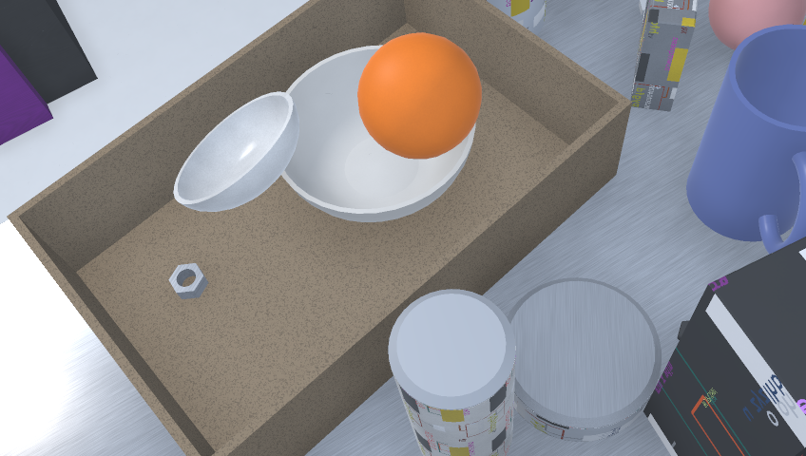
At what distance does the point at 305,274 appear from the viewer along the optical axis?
1.657 ft

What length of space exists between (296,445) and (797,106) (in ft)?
1.119

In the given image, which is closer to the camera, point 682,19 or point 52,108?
point 682,19

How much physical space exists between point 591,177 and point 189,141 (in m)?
0.253

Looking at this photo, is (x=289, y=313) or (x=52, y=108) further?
(x=52, y=108)

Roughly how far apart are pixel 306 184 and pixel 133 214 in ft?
0.384

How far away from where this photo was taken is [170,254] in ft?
1.716

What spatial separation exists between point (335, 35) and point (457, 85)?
0.142m

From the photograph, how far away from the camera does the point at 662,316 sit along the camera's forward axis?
0.470m

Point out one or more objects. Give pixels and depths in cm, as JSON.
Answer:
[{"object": "can", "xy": [455, 373], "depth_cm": 32.7}, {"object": "box", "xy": [662, 52], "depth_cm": 49.2}]

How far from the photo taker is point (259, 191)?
446 millimetres

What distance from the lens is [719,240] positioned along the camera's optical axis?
489 mm

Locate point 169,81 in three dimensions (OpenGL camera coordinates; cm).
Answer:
(-53.7, 33.8, -186.7)

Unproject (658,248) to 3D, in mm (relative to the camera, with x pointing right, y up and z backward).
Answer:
(155, -12, -491)

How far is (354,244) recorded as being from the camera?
51.2cm

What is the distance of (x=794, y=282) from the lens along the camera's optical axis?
0.298 m

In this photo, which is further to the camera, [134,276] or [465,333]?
[134,276]

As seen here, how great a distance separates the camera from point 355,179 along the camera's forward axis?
0.531m
